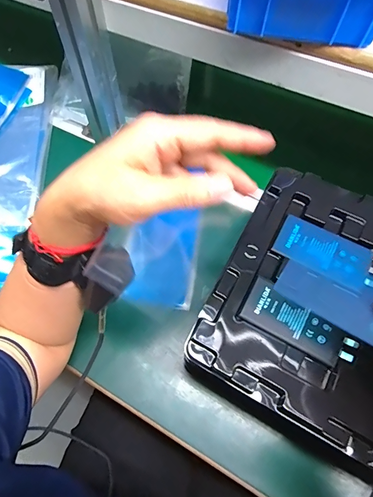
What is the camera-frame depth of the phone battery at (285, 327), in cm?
29.8
